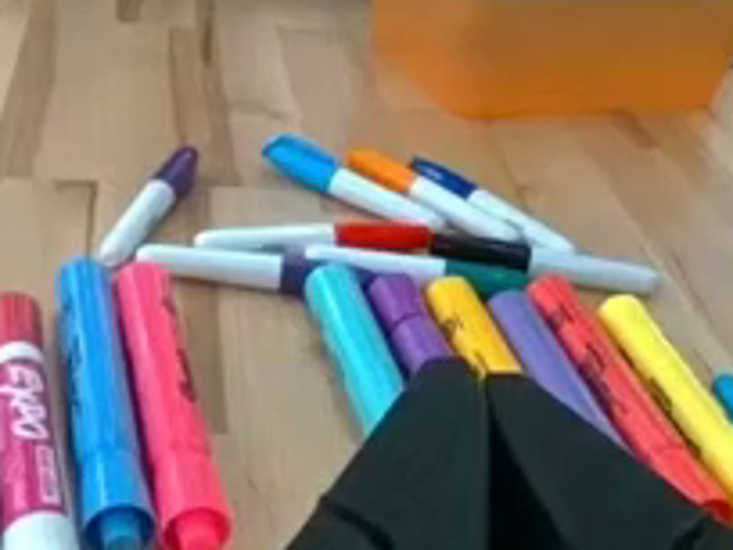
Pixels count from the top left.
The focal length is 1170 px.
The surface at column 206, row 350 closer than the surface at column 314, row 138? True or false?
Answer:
true
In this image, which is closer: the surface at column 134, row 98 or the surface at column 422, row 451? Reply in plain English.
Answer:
The surface at column 422, row 451, by the look of it.
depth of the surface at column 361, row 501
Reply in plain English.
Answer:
3.0 inches.
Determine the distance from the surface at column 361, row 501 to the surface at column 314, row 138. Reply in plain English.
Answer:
roughly 18.7 inches
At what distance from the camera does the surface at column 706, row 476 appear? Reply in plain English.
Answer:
I'd estimate 13.1 inches.
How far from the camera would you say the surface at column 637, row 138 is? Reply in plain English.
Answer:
That's 23.2 inches.
